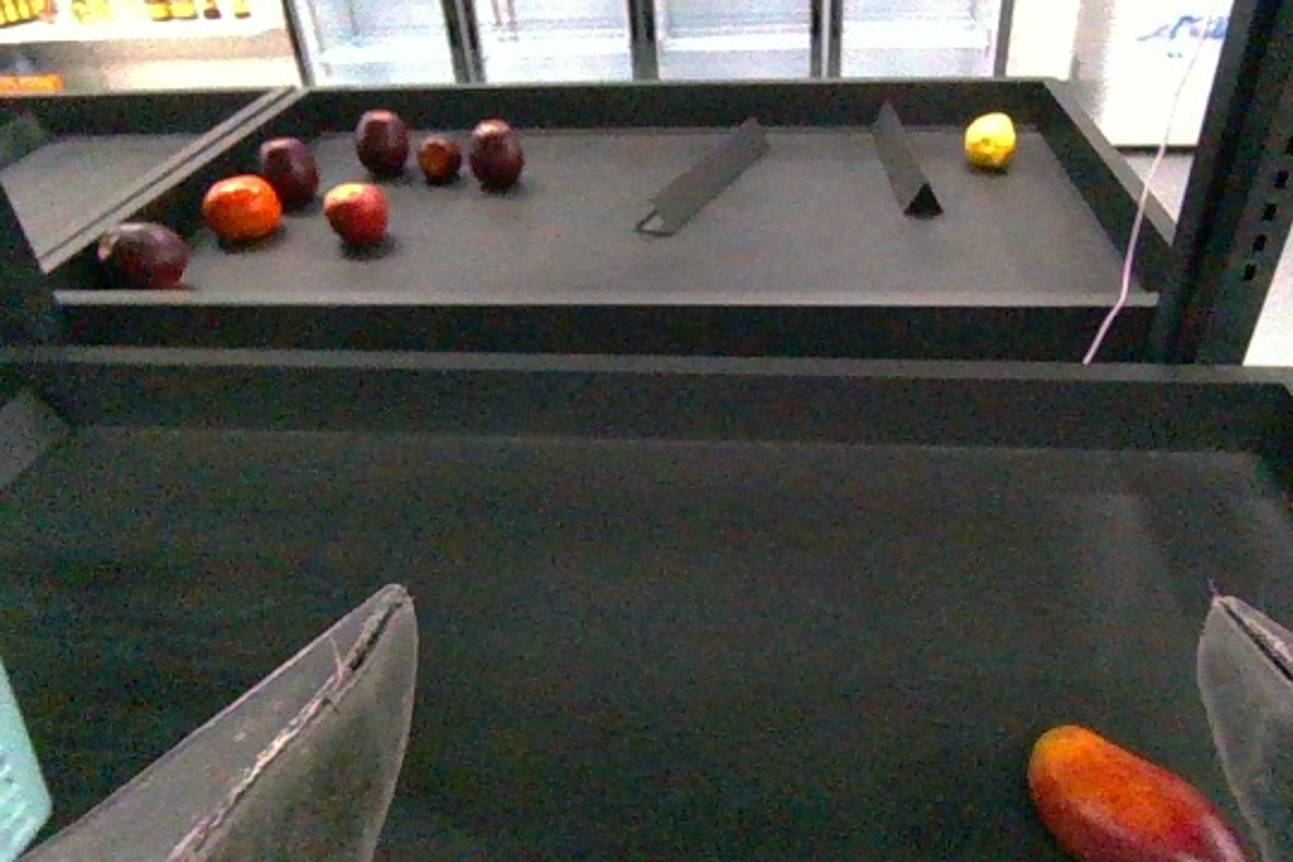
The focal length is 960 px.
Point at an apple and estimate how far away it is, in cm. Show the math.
Position in the image: (355, 209)
Endpoints: (324, 214), (386, 214)
Span in the image = 386 - 324 = 62 px
Actual span ~ 7.5 cm
Distance = focal length * actual span / span in the image = 960 * 7.5 / 62 = 116.1 cm
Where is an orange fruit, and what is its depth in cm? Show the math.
Position in the image: (243, 204)
Endpoints: (243, 175), (243, 247)
Span in the image = 247 - 175 = 72 px
Actual span ~ 9.1 cm
Distance = focal length * actual span / span in the image = 960 * 9.1 / 72 = 121.3 cm
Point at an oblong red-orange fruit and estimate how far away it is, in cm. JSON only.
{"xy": [1140, 824], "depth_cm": 46.6}
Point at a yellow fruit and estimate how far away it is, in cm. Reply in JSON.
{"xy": [992, 137], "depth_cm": 127.6}
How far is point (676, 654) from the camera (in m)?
0.63
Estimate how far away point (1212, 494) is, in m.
0.75
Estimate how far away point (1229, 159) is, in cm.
70.7
